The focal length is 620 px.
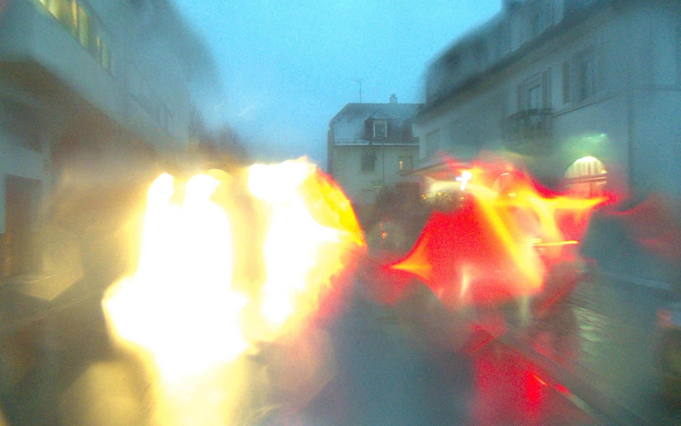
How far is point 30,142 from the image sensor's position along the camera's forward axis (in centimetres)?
1473

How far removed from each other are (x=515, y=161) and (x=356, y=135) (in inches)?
1040

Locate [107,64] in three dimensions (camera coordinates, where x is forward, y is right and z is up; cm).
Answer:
(1955, -723, 438)

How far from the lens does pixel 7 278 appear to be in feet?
43.2

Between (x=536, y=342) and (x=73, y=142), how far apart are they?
1644 cm

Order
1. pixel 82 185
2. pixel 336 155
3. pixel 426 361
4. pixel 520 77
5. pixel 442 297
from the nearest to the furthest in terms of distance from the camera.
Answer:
1. pixel 426 361
2. pixel 442 297
3. pixel 82 185
4. pixel 520 77
5. pixel 336 155

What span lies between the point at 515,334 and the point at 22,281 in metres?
10.5

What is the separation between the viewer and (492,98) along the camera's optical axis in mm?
28398

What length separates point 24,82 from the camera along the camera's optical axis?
46.2 ft

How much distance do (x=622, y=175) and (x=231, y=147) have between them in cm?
3181

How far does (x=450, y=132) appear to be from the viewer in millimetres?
34026

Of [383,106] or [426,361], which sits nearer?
[426,361]

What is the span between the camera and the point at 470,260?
9.98 m

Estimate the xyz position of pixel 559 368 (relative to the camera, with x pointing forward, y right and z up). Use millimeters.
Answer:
(6097, 2160, -1460)

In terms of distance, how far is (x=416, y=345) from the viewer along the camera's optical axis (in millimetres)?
7174

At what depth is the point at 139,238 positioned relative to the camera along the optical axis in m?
28.1

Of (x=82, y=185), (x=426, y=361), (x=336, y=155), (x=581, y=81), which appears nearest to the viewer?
(x=426, y=361)

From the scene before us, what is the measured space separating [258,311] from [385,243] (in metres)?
10.00

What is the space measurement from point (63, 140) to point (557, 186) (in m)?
16.7

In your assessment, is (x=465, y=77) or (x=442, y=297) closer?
(x=442, y=297)

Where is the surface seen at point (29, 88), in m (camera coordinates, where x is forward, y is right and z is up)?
(14.32, -7.06, 2.69)

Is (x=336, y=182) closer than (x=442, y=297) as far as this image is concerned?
No

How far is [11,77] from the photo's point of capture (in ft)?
43.8
